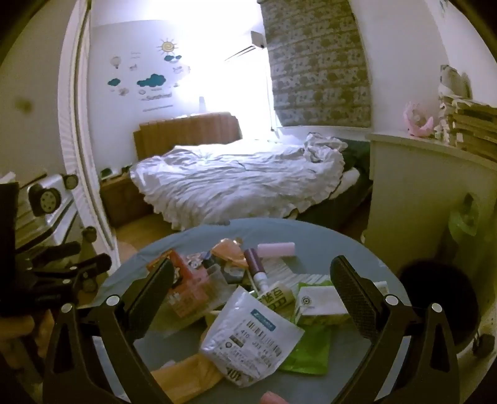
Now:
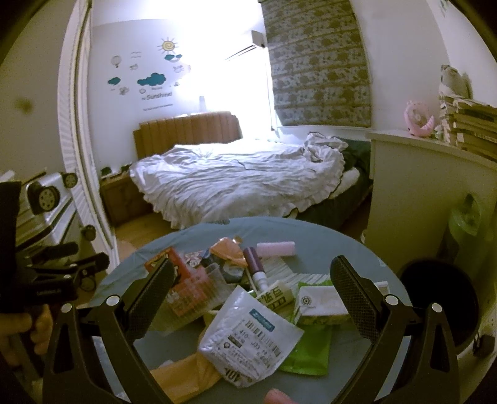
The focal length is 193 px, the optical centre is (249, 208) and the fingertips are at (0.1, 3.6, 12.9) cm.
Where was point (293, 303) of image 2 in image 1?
[293, 303]
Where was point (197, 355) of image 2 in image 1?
[198, 355]
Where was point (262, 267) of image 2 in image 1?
[263, 268]
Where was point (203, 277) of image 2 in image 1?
[204, 278]
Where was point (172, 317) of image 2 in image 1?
[173, 318]
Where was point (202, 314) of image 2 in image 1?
[203, 314]
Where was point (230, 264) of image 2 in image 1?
[231, 265]
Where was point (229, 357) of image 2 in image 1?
[230, 357]
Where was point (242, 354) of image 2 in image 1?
[243, 354]
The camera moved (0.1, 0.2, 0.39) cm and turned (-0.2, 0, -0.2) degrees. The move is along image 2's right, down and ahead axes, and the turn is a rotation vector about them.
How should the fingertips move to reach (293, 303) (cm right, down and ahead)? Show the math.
Match in image 1: (293, 303)
Lens distortion: too large to triangulate
Estimated depth: about 24.3 cm
Right of the camera: about 6.1 cm
Down from the camera: about 13.4 cm
Offset = (right, down, depth) - fingertips = (6.1, 13.4, 24.3) - (0.1, 3.6, 12.9) = (6.0, 9.8, 11.4) cm
Between the fingers? no
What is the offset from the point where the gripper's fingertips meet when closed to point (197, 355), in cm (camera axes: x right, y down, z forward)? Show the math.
Match in image 1: (198, 355)
Lens distortion: too large to triangulate
Estimated depth: about 16.9 cm
Right of the camera: about -6.1 cm
Down from the camera: about 17.1 cm
Offset = (right, down, depth) - fingertips = (-6.1, 17.1, 16.9) - (0.1, 3.6, 12.9) = (-6.2, 13.5, 4.0) cm
Between the fingers? no
